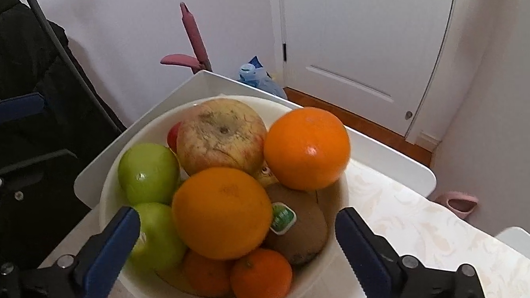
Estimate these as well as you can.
Within the camera frame, is the large mottled apple situated up or down from the bowl seen at 108,189?
up
Would a finger opening of 30 millimeters be too small for the big orange seen at 222,213? Yes or no?
yes
Relative to where the big orange seen at 222,213 is in the frame, is the large mottled apple up or down?
up
In the picture, is the large mottled apple further left or further right than the bowl seen at 108,189?
right
Compared with the big orange seen at 222,213, is the bowl seen at 108,189 further right or left in the photo?
left
The big orange seen at 222,213 is the target. Does the bowl seen at 108,189 need to go farther from the camera or closer to it to reach it? Answer with one word.
closer
